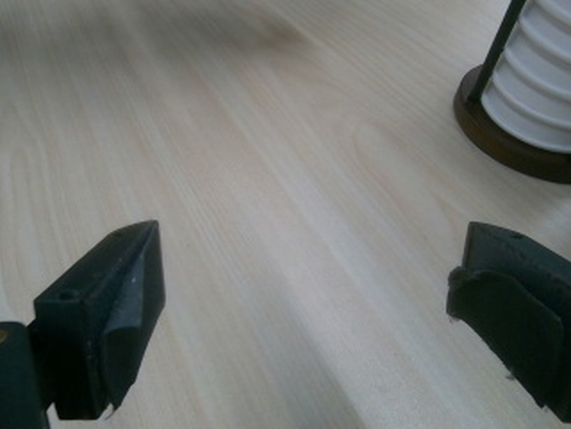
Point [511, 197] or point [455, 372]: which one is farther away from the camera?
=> point [511, 197]
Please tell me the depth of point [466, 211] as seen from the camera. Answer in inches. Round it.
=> 8
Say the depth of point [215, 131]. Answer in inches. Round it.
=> 9
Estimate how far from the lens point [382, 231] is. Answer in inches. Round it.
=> 8
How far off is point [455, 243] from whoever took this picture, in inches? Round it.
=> 8
